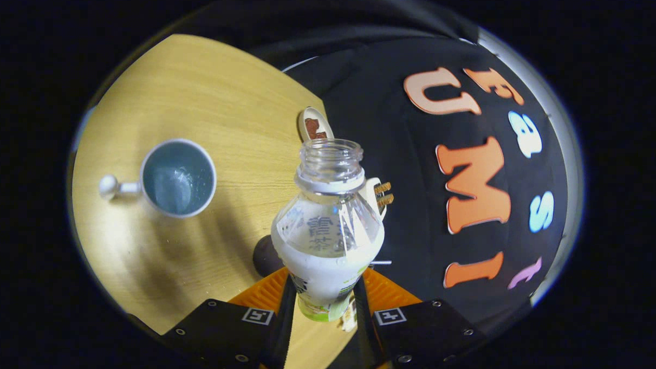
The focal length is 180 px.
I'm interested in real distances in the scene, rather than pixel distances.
> what is distance between the spot at pixel <379, 195> and the spot at pixel <430, 102>
Roughly is fine.
About 52 centimetres.
> Depth reading at the spot at pixel <452, 148>? Roughly is fine.
The spot at pixel <452, 148> sits about 53 centimetres away.
> What depth does the camera see the spot at pixel <331, 229> at? Roughly is fine.
Roughly 8 centimetres from the viewpoint.
